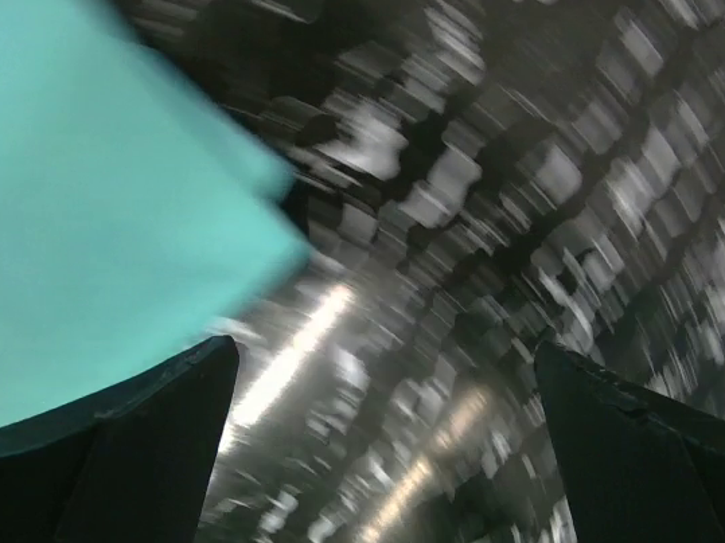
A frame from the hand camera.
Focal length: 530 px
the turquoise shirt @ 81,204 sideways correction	left: 0.157 m
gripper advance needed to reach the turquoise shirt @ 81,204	0.121 m
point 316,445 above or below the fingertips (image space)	below
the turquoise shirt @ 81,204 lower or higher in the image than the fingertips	higher
